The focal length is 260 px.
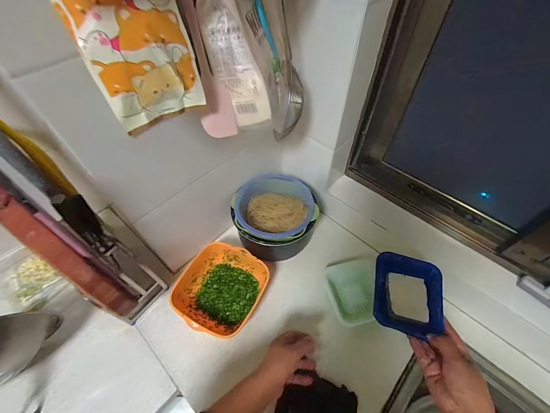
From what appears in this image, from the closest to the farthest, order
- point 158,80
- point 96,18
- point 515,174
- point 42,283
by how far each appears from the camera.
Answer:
point 96,18 → point 158,80 → point 515,174 → point 42,283

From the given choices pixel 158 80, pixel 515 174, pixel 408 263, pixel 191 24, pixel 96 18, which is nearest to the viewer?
pixel 96 18

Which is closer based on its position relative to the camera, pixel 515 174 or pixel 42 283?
pixel 515 174

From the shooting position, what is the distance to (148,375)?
60.2 cm

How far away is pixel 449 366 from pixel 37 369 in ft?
2.877

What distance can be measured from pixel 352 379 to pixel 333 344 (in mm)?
78

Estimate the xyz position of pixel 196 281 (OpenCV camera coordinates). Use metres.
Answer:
(-0.211, 0.203, 0.698)

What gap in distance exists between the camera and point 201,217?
0.723 m

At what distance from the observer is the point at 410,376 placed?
0.586 m

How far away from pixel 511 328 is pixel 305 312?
50.0 centimetres

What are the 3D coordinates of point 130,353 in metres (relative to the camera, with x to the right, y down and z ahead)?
(-0.350, 0.355, 0.625)

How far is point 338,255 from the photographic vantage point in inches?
29.86

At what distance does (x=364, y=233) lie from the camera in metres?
0.800

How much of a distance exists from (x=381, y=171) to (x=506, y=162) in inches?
11.18

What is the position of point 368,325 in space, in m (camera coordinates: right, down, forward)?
(0.225, 0.286, 0.622)

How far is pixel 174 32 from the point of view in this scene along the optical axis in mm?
278

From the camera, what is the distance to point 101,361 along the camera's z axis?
2.016 ft

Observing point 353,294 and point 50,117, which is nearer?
point 50,117

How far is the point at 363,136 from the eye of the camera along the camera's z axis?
74.6 centimetres

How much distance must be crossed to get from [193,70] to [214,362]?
620mm

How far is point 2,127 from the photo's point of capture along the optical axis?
1.727 ft

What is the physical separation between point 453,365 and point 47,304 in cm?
91.8

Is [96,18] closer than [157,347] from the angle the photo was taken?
Yes
